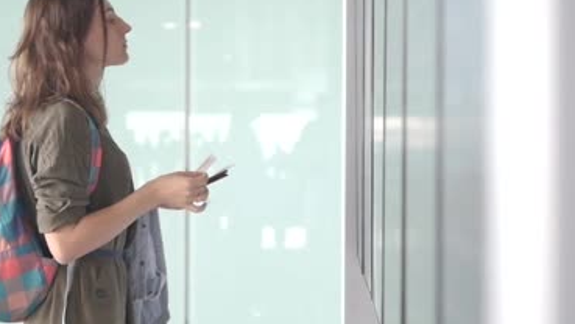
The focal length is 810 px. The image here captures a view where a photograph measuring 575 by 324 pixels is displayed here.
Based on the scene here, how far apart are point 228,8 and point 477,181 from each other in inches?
127

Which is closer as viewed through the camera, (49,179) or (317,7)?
(49,179)

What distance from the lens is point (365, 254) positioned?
153 centimetres

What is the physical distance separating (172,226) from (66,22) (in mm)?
1985

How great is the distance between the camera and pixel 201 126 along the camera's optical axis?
3.53m

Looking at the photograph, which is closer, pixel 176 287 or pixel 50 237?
pixel 50 237

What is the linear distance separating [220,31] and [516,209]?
10.9ft

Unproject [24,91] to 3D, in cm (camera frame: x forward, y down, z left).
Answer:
(165, -15, 54)

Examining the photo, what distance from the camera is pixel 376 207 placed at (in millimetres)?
1209

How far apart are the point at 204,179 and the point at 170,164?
184 centimetres

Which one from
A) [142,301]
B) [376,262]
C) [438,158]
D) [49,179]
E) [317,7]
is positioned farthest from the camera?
[317,7]

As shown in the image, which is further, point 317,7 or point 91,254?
point 317,7

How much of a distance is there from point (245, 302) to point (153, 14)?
1.32 metres

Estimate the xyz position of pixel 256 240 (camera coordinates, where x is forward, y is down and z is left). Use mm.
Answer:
(3556, 343, 137)

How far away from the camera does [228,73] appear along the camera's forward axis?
11.6ft

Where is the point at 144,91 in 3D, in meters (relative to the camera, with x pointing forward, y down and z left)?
(3.54, -0.31, 0.63)

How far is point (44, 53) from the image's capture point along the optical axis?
5.40 feet

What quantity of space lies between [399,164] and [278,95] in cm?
273

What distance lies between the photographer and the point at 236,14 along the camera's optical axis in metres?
3.51

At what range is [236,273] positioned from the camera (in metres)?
3.56

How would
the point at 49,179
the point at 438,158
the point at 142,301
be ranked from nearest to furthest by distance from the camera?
1. the point at 438,158
2. the point at 49,179
3. the point at 142,301

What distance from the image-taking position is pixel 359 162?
177 centimetres

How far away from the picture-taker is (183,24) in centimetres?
351
